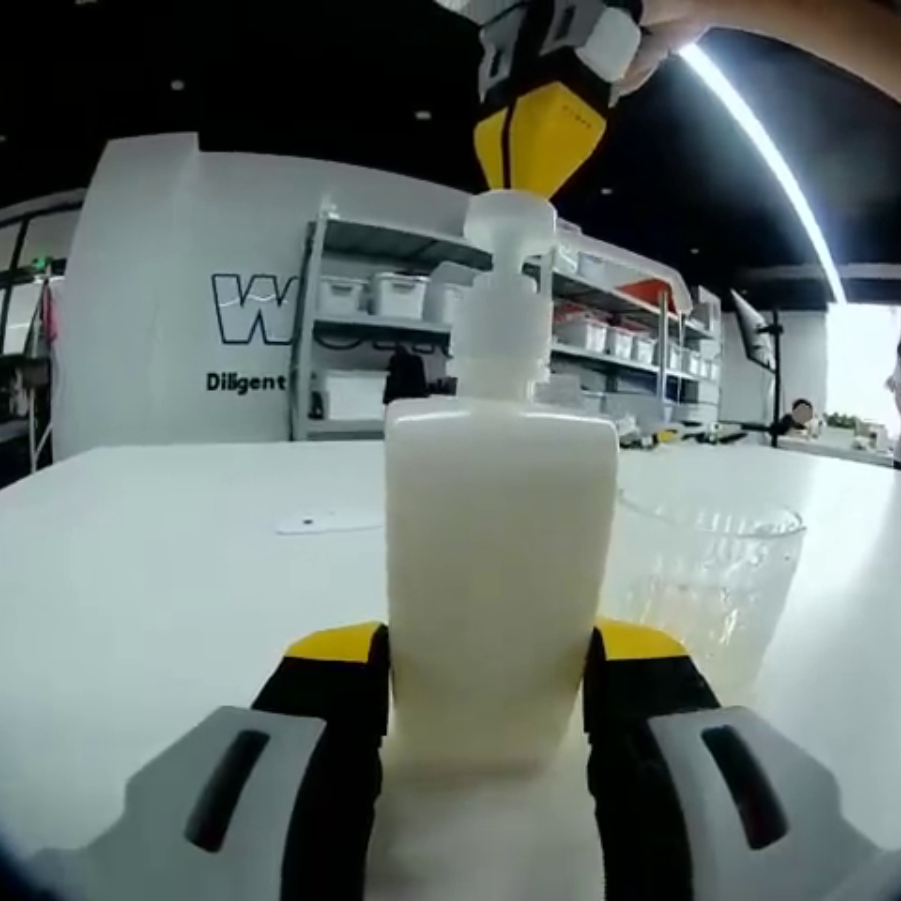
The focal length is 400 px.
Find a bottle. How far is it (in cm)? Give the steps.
Position in the image: (500, 479)
Edge pixels: (387, 481), (614, 481)
Apparent size = 614 - 387 = 227 px
Real size ≈ 5.3 cm
Depth = focal length × real size / apparent size = 400 × 5.3 / 227 = 9.3 cm
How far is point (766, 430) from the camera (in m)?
1.64
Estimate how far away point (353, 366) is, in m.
2.43
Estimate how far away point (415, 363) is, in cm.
247.3
